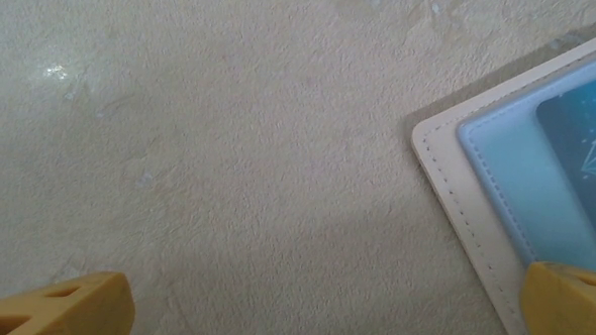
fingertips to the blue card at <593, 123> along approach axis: 2.0 cm
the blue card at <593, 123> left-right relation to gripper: Right
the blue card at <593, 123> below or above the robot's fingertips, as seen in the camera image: Above
